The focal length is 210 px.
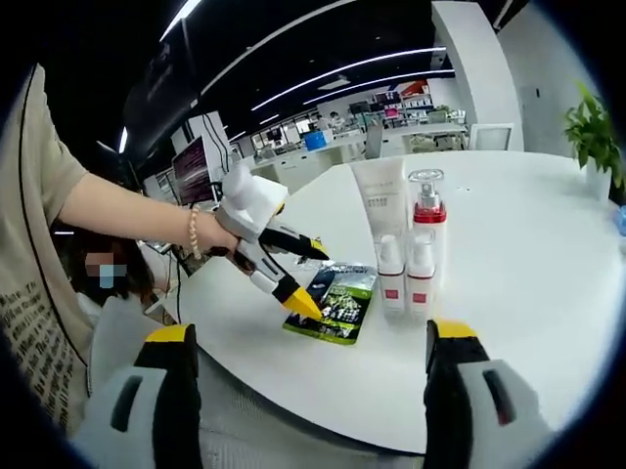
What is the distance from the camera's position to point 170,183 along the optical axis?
413.7cm

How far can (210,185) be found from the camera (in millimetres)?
580

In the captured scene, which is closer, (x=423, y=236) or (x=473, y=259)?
(x=423, y=236)

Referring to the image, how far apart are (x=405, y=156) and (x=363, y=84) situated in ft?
16.413

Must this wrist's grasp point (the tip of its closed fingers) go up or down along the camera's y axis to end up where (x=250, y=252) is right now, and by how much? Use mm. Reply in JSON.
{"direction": "up", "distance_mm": 33}

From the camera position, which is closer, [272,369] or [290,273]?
[272,369]

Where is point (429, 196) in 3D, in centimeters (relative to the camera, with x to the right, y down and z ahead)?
(12.0, -3.7, 18.1)

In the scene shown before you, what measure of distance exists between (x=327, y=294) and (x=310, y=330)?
69 mm

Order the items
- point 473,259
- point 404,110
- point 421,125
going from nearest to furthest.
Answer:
point 473,259, point 421,125, point 404,110

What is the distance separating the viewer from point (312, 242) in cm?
32.5

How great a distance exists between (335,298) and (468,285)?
20.1 centimetres

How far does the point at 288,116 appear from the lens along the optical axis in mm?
5067

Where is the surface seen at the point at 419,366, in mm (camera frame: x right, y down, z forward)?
(116, 143, 163)

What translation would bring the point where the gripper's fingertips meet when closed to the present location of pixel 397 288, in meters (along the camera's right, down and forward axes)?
(0.082, 0.004, 0.074)

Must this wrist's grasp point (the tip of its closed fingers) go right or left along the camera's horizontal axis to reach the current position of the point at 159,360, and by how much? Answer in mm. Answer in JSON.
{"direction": "left", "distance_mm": 75}

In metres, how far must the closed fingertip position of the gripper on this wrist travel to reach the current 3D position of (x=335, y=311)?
0.162

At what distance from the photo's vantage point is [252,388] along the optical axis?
7.79 inches

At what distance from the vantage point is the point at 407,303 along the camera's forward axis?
7.99 inches

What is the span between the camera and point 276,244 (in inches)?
11.85

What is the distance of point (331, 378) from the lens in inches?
7.46

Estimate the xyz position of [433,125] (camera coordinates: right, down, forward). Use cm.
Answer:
(176.8, -155.9, 226.8)

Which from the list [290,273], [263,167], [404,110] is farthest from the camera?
[404,110]

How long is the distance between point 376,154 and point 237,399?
2.110 m

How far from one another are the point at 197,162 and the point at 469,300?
2.561 ft

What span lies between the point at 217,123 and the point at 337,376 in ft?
16.334

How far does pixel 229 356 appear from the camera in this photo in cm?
25.5

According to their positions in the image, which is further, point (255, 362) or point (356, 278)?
point (356, 278)
